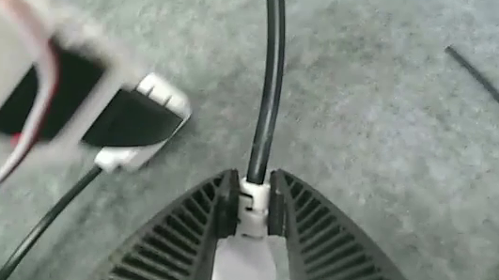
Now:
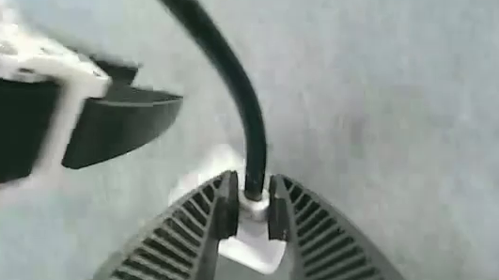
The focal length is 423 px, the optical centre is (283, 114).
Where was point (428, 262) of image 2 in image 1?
[350, 185]
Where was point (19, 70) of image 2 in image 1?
moved
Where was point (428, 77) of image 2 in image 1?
[361, 8]
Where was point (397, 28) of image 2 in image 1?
out of view
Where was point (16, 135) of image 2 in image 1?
on the gripper
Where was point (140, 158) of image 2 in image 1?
hidden
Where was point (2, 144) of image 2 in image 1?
on the gripper
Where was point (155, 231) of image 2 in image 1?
on the gripper
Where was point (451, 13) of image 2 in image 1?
out of view
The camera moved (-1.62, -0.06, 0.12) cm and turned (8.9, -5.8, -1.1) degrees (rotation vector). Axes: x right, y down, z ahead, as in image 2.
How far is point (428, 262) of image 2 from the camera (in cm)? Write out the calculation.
Match in image 1: (350, 185)
Lens distortion: small
Corrected for the turn = (350, 185) rotated by (-8.9, 5.8, 1.1) degrees = (396, 259)
Shift in x = 396 − 428 = -32 px
Pixels from centre = 396 − 283 = 113 px
Depth = (focal length × move right − pixels from centre × move ahead) ÷ shift = (423 × (-1.62) − 113 × 0.12) ÷ (-32) = (-685.26 − 13.56) ÷ (-32) = -698.82 ÷ (-32) = 21.8 cm
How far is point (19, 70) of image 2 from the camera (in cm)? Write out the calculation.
Match in image 1: it moved, so can't triangulate
Depth ≈ 10.6 cm
